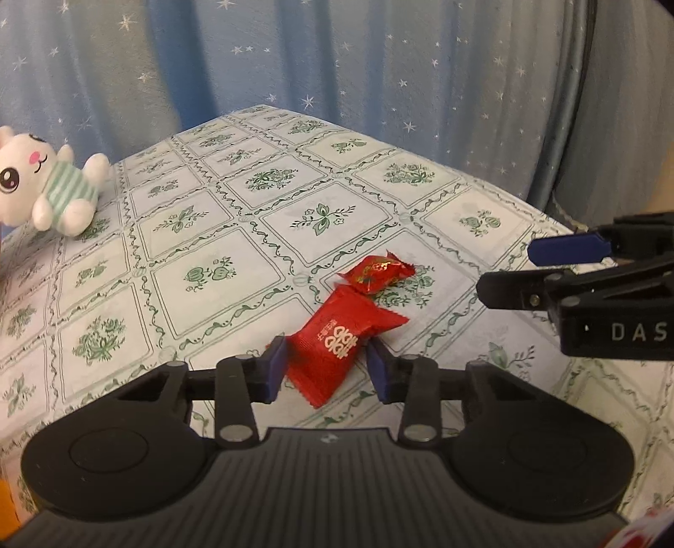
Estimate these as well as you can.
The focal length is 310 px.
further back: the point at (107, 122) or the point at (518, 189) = The point at (518, 189).
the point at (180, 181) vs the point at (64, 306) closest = The point at (64, 306).
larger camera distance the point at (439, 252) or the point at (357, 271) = The point at (439, 252).
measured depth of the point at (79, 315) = 194 millimetres.
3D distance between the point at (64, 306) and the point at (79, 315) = 30 millimetres.
